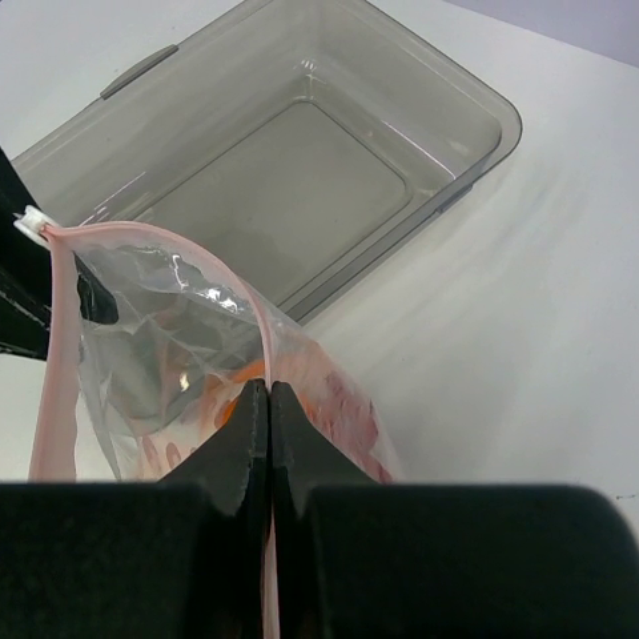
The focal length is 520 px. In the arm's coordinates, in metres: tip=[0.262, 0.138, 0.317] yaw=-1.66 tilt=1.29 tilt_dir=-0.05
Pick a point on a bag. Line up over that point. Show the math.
Bag: pixel (159, 372)
Spot straight below the gripper: (323, 498)
Error right in the picture ≈ -0.051 m
Error up in the picture ≈ 0.025 m
Picture right, in the arm's axes = (cos(yaw), sin(yaw)) = (cos(-1.66), sin(-1.66)) = (-0.089, -0.996)
Picture up, in the arm's axes = (-sin(yaw), cos(yaw)) = (0.996, -0.089)
Move = error right × picture right + error up × picture up = -0.051 × (-0.089, -0.996) + 0.025 × (0.996, -0.089) = (0.029, 0.049) m
Target = tip + move = (0.262, 0.138) + (0.029, 0.049) = (0.291, 0.187) m
Length of the move = √(0.029² + 0.049²) = 0.057 m
Lined up already (within 0.02 m)? 0.057 ≥ 0.02, so no
